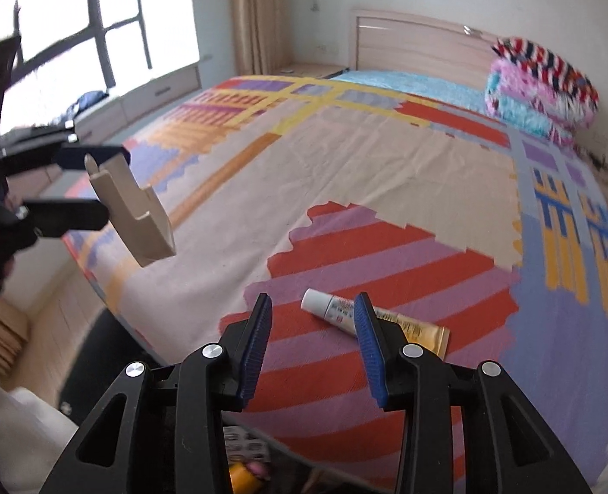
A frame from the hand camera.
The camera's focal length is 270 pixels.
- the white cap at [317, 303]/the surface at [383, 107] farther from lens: The surface at [383, 107]
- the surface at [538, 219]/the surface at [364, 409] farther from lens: The surface at [538, 219]
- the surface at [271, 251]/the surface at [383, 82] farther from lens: The surface at [383, 82]
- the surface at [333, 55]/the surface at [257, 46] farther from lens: The surface at [333, 55]
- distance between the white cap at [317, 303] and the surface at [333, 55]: 88.4 inches
